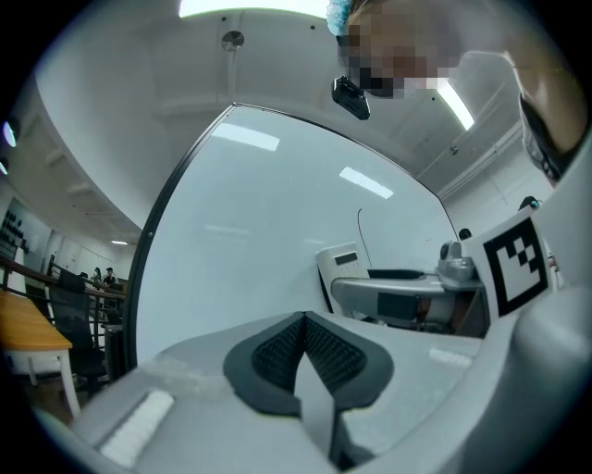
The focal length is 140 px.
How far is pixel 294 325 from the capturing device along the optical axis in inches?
3.36

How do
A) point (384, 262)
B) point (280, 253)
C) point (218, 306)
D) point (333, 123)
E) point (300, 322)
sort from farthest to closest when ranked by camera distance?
point (333, 123) → point (384, 262) → point (280, 253) → point (218, 306) → point (300, 322)

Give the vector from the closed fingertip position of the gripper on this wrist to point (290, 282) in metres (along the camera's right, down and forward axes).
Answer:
(-0.017, 0.000, 0.060)

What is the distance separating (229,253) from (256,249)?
33 millimetres

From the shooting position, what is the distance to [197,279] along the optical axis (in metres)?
0.135

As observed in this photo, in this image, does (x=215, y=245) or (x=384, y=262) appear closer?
(x=215, y=245)

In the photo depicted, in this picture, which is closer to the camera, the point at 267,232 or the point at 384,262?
the point at 267,232

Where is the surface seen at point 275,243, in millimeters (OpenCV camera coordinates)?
(-30, 6, 180)

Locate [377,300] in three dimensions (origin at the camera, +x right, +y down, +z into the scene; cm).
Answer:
(6.4, 4.9, 9.8)

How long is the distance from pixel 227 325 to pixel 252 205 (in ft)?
0.509

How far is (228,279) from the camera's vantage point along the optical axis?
14.8 centimetres

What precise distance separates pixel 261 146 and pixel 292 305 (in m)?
0.271

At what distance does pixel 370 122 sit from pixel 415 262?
1909 mm

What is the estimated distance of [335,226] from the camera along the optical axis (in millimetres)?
224

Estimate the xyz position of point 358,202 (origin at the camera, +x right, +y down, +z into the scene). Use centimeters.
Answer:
(12.4, -7.7, 26.9)

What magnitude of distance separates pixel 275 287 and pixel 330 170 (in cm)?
25.2

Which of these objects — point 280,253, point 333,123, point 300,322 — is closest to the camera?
point 300,322

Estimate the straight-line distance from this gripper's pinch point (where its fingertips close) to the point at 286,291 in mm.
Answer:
60

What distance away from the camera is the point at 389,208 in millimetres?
308

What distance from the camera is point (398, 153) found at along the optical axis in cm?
154.1

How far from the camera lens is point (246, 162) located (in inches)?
8.13

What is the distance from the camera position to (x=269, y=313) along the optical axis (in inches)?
5.92

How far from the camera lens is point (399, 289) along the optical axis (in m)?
0.087

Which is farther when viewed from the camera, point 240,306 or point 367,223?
point 367,223

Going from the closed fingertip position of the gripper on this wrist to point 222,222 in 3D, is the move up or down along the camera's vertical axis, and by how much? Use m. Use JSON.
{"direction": "up", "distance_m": 0.075}

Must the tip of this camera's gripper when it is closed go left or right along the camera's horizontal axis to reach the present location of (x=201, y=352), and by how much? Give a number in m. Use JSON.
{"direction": "left", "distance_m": 0.051}

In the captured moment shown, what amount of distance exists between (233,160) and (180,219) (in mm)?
126
